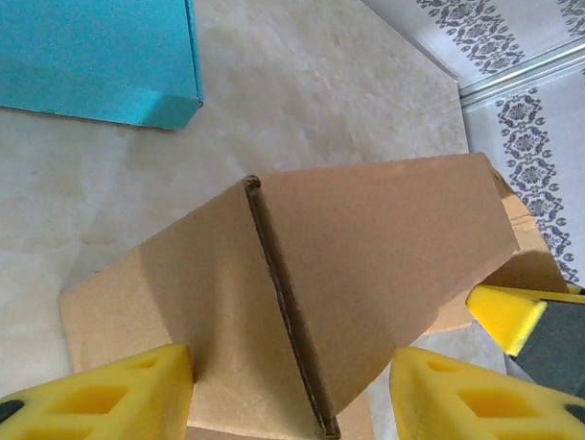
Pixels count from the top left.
Tell me how far into the scene the box at (372, 253) sits, measured from the camera.
1. 204 millimeters
2. 433 millimeters
3. 96 millimeters
4. 45 millimeters
3. 96 millimeters
Tell me how far into the scene the spot at (529, 21) sits, measured from the camera.
1. 323 millimeters
2. 566 millimeters
2. 566 millimeters
Tell me how far into the scene the spot at (251, 103) sits, measured from the camera.
1. 538 millimeters
2. 293 millimeters
2. 293 millimeters
